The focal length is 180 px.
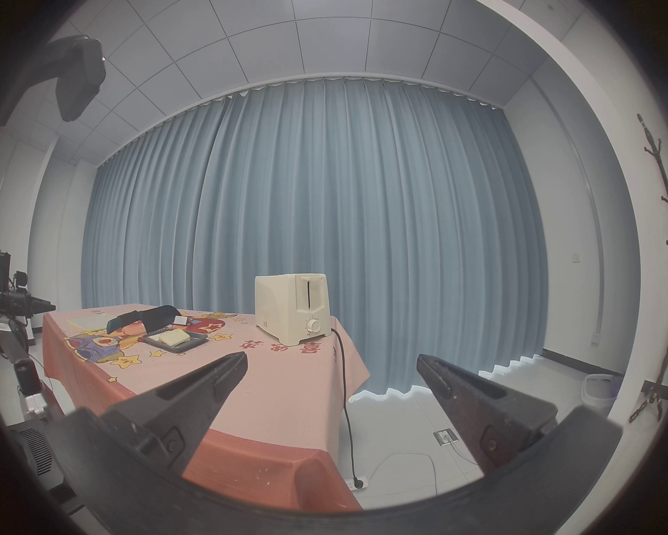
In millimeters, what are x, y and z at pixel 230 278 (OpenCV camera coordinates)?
(-778, 84, 1273)

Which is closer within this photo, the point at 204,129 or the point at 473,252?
the point at 473,252

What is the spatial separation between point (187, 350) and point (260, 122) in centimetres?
184.5

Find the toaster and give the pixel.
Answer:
(292, 306)

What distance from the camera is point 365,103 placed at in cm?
129.7

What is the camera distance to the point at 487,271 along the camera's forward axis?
1.168 meters

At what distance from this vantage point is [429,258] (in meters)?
1.206

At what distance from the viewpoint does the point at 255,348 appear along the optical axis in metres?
0.353

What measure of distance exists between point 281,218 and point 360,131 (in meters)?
0.985

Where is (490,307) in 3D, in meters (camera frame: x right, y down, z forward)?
(1.285, 0.319, 1.163)

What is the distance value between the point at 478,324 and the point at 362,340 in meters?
0.954

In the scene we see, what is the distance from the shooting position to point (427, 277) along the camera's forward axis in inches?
47.21

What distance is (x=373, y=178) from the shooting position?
124.3 centimetres

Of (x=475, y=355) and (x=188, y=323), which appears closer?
(x=188, y=323)

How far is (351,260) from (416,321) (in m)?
0.641

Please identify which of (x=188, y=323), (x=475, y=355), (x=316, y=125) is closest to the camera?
(x=188, y=323)

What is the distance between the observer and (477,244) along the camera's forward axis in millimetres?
1182

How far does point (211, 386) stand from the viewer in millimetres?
65
